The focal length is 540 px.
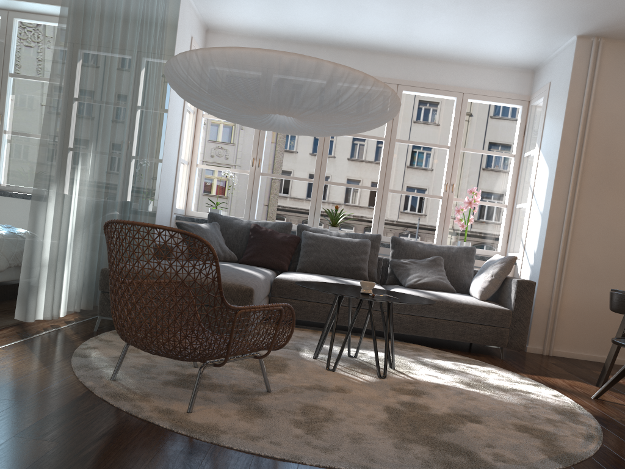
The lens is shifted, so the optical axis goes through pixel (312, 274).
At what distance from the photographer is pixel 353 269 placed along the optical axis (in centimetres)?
489

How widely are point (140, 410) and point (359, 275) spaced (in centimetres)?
308

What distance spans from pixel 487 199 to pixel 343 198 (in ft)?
51.4

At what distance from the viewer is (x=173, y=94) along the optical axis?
4.87m

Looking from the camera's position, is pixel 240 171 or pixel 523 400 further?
pixel 240 171

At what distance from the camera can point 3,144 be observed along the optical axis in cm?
251

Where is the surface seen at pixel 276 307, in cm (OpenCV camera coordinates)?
(-15, 14, 228)

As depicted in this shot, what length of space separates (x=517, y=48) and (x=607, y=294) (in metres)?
2.43

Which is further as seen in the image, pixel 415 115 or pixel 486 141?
pixel 415 115

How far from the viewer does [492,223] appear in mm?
52840

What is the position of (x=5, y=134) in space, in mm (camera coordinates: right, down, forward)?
(-1428, -657, 2514)

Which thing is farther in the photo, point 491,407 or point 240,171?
point 240,171

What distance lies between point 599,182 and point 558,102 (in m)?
0.82

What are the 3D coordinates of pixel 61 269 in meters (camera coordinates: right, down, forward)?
(-1.50, -0.03, 3.22)

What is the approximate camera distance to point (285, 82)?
2.79 metres

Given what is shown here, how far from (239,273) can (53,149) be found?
1.41 meters

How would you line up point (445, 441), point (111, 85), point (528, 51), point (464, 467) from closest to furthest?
1. point (464, 467)
2. point (445, 441)
3. point (111, 85)
4. point (528, 51)

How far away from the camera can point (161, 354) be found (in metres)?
2.13

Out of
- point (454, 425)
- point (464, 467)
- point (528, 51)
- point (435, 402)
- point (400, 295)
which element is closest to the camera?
point (464, 467)

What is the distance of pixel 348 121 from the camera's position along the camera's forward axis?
3221mm

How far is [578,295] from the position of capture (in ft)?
15.7

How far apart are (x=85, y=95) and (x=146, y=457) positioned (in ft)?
7.92

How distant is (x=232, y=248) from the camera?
16.5 ft
